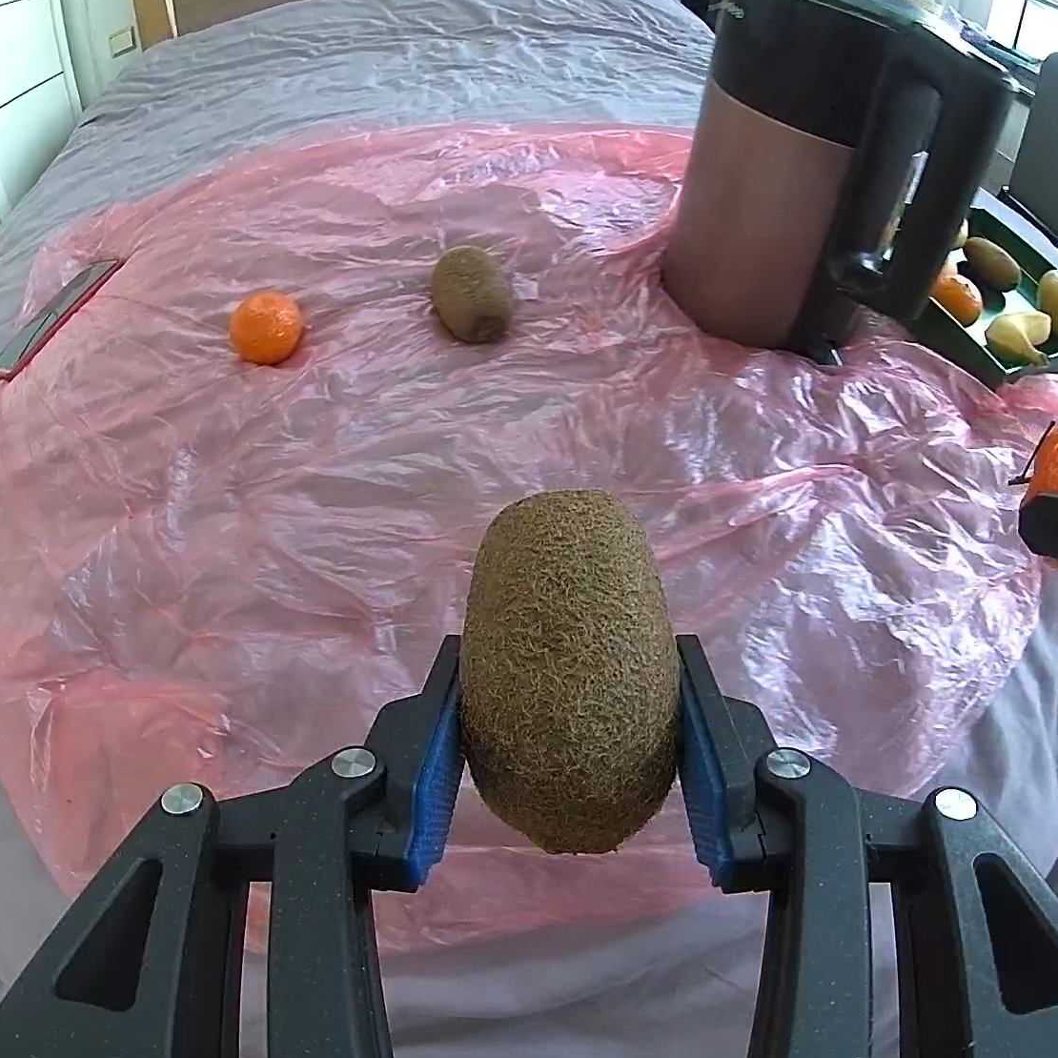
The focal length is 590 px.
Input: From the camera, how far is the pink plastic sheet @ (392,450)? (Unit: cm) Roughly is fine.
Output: 26
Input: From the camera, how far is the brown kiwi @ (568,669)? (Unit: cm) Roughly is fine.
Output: 9
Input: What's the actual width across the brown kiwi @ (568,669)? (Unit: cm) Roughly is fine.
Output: 4
